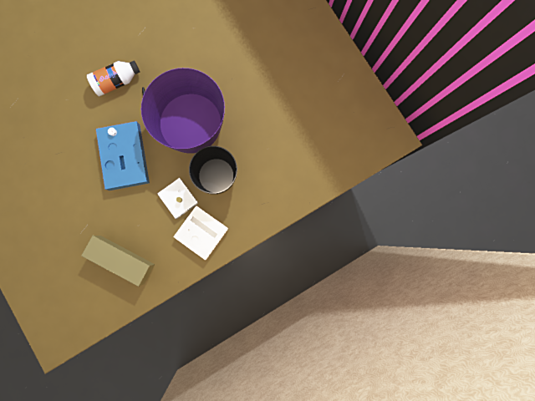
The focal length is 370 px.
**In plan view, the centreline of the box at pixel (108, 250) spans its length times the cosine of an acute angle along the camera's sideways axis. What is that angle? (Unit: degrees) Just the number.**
27

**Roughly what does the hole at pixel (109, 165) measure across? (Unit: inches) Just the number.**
0.9

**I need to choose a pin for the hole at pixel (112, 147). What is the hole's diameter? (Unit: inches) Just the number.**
0.8

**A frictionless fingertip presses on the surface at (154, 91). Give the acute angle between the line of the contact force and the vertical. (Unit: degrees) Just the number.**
83

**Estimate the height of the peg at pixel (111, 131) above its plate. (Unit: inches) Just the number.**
0.5

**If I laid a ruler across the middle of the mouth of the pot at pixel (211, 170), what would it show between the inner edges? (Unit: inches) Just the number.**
4.1

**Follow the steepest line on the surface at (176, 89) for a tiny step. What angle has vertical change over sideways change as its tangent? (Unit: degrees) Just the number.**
81

